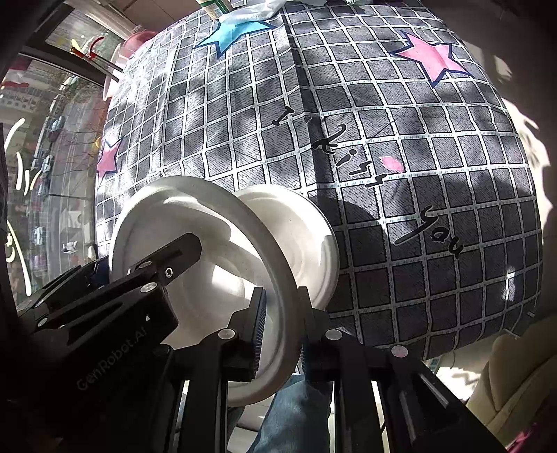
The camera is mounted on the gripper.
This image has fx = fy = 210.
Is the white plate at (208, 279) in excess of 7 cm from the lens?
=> Yes
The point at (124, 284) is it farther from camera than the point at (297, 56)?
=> No
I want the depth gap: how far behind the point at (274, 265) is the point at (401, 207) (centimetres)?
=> 10.0 cm
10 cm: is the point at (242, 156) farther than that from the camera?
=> Yes
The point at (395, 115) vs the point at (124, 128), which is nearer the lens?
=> The point at (395, 115)
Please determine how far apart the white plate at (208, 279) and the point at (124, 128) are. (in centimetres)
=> 42.1 cm
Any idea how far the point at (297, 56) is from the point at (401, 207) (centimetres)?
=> 23.5 cm
